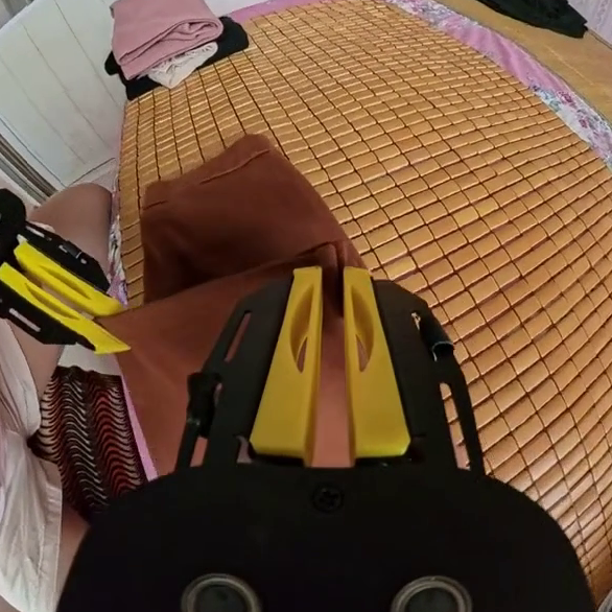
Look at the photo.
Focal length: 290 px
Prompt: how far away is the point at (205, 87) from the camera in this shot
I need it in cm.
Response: 48.7cm

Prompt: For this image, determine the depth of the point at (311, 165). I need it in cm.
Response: 38.3cm

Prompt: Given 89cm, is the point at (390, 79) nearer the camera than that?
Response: Yep

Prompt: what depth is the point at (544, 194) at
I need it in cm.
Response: 31.8cm

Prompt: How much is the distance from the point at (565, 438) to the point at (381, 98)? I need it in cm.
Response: 56.4cm

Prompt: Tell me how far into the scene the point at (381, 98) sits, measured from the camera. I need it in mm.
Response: 410mm

